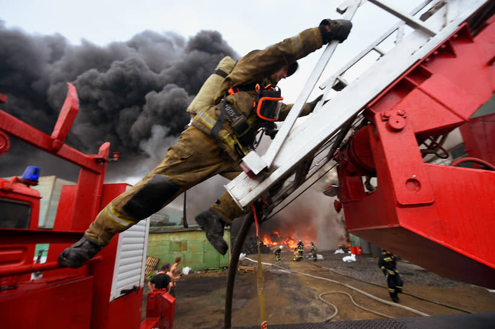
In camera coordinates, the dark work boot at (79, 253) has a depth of 144.5 centimetres.
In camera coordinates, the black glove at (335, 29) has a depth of 147.6 centimetres.
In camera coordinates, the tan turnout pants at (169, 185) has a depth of 148.6 centimetres.
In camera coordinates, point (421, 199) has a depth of 116.6 centimetres.
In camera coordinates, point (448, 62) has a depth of 139.7 centimetres.
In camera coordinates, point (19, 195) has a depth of 220.7 centimetres.
